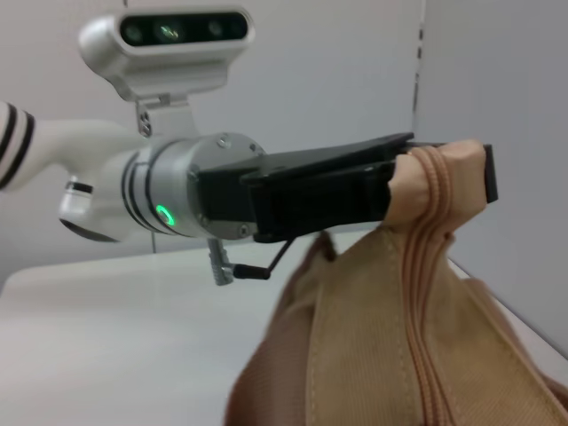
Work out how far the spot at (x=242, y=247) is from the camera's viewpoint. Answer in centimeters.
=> About 81.2 centimeters from the camera.
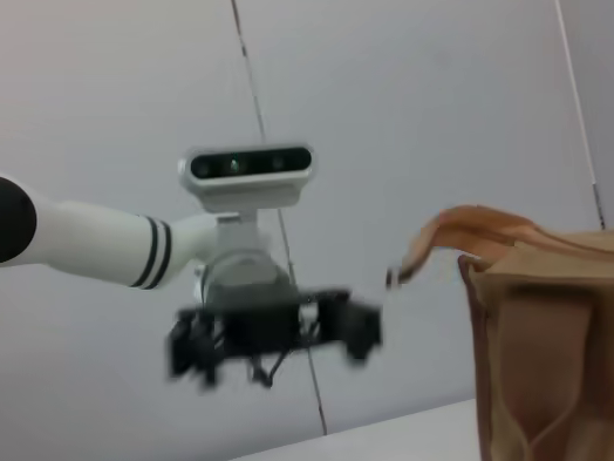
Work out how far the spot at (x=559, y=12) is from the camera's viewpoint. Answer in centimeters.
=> About 89.4 centimeters from the camera.
